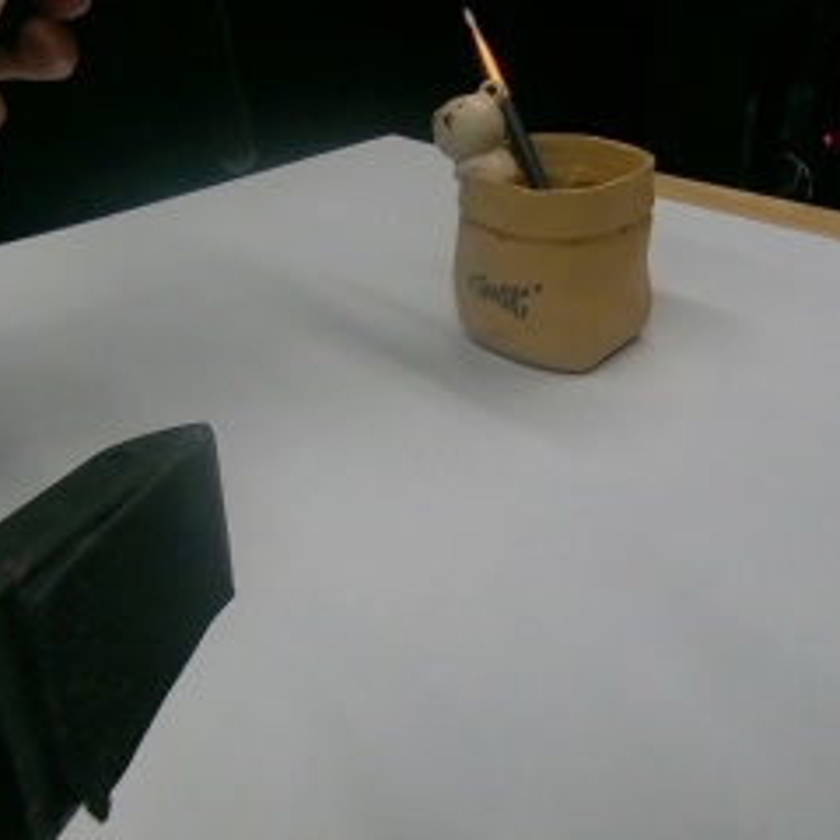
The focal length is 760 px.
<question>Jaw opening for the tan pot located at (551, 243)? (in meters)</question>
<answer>My estimate is 0.076 meters.</answer>
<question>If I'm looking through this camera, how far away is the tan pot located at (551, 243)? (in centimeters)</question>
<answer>28.0 centimeters or so.</answer>
